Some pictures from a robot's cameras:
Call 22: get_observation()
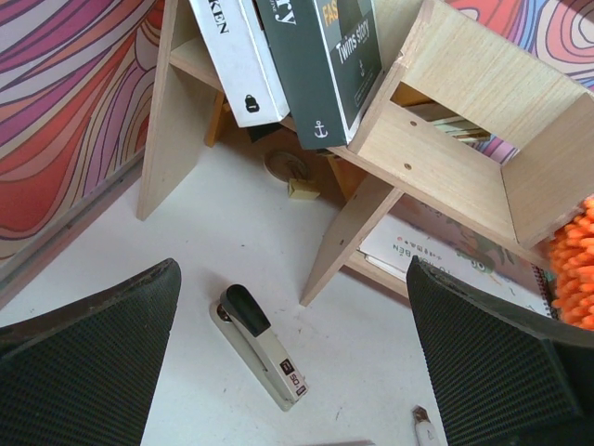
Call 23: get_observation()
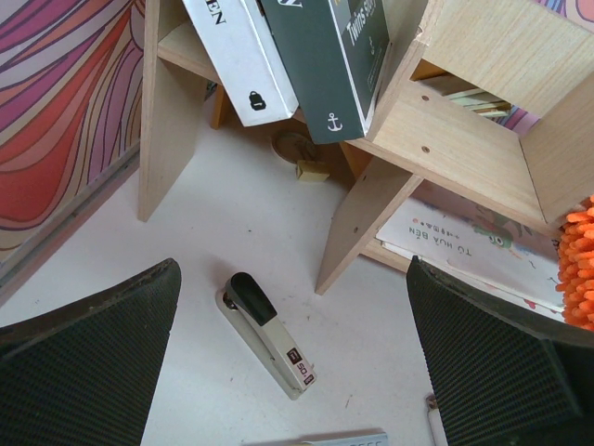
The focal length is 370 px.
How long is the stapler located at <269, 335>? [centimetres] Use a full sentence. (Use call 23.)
In the real world, the longest dimension of the stapler located at <269, 335> is about 14.2 centimetres.
